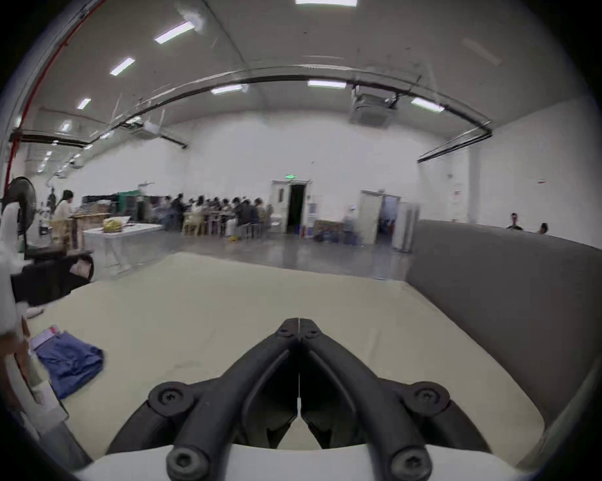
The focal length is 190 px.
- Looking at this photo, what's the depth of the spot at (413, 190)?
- The spot at (413, 190) has a depth from the camera of 6.86 m.
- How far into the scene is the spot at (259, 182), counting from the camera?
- From where the picture was taken, the spot at (259, 182) is about 7.35 m away.
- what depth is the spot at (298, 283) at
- The spot at (298, 283) sits 1.15 m from the camera.
